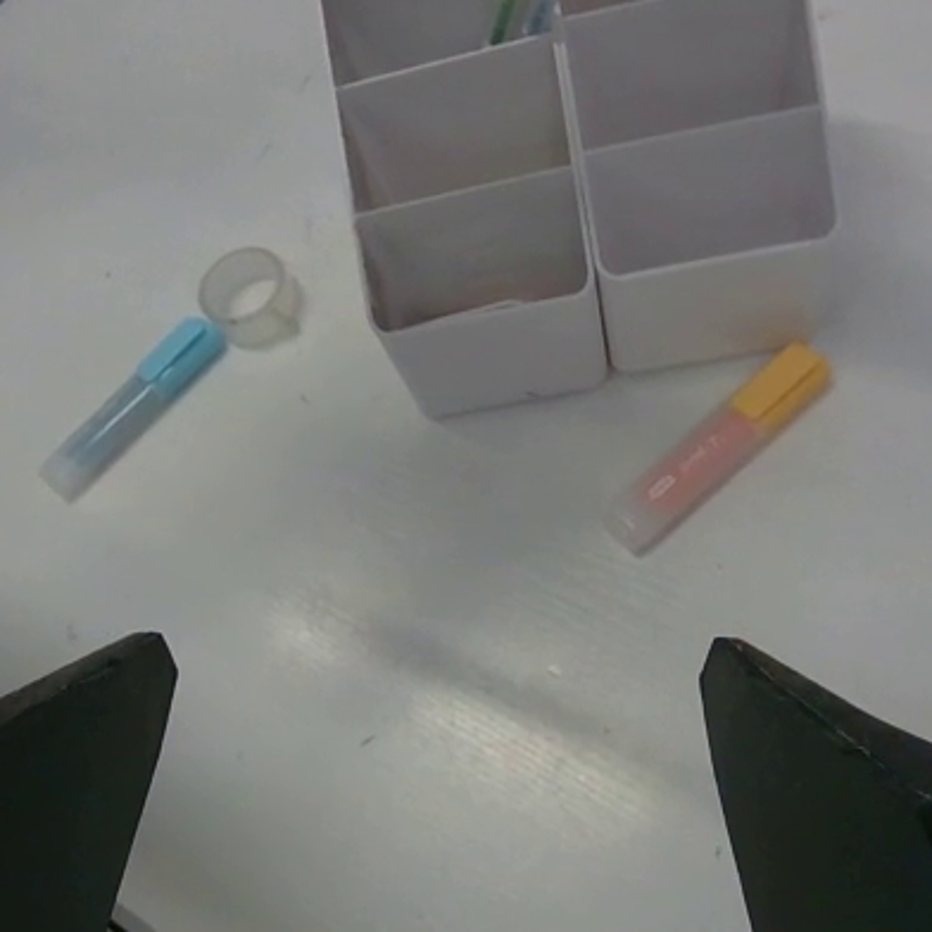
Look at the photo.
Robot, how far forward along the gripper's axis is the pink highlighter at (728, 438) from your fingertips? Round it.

Approx. 20cm.

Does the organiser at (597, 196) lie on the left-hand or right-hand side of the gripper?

Right.

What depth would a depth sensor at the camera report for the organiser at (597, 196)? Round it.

Approx. 38cm.

